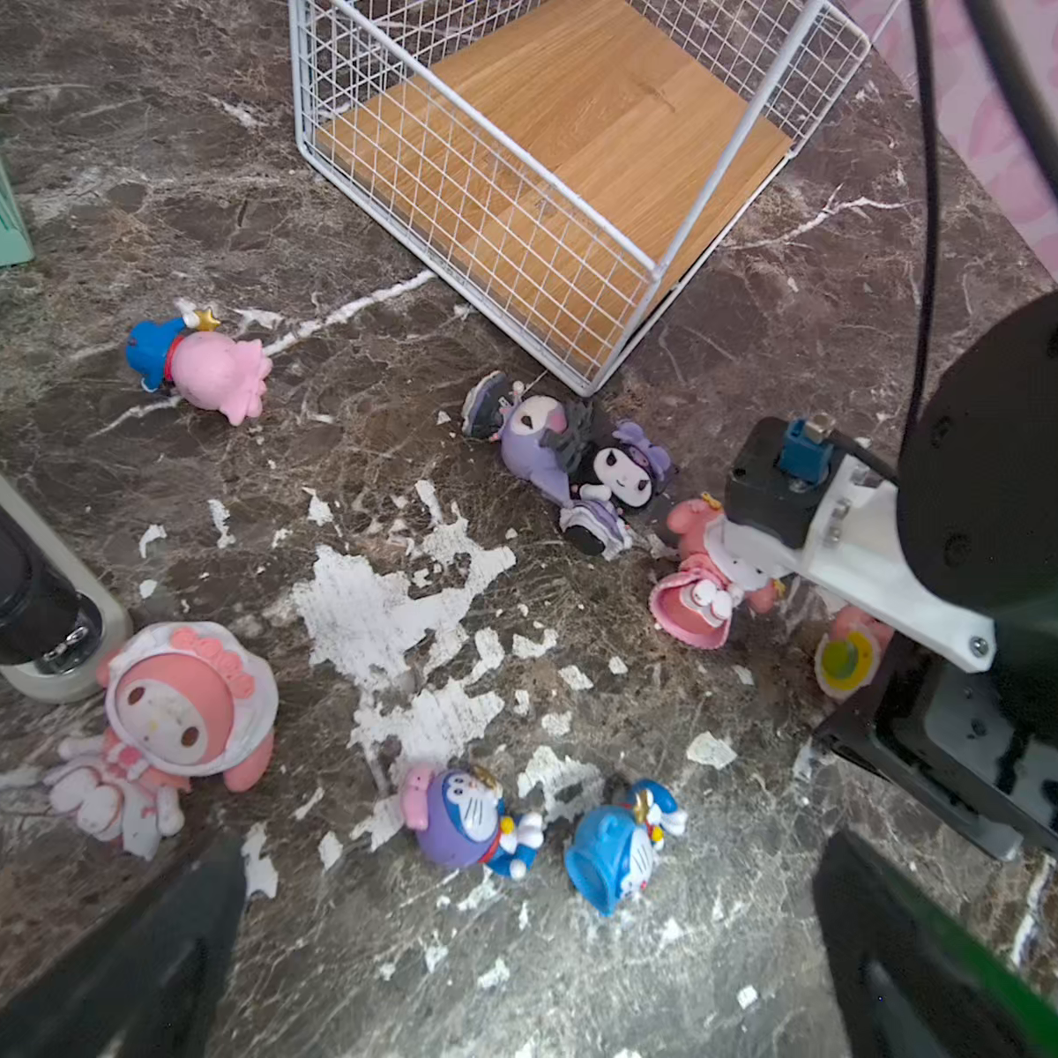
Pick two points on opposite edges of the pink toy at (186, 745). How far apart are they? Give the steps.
Actual span ~ 4.9 cm
Endpoints: (105, 704), (257, 782)
Apparent span = sqrt((257 - 105)**2 + (782 - 704)**2) = 171 px
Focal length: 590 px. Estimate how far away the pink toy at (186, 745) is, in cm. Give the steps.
Depth = focal length * actual span / apparent span = 590 * 4.9 / 171 = 16.9 cm
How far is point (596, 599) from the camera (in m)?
0.27
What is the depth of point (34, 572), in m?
0.16
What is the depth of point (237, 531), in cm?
23.6
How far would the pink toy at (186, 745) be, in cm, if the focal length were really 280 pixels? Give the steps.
Depth = focal length * actual span / apparent span = 280 * 4.9 / 171 = 8.0 cm
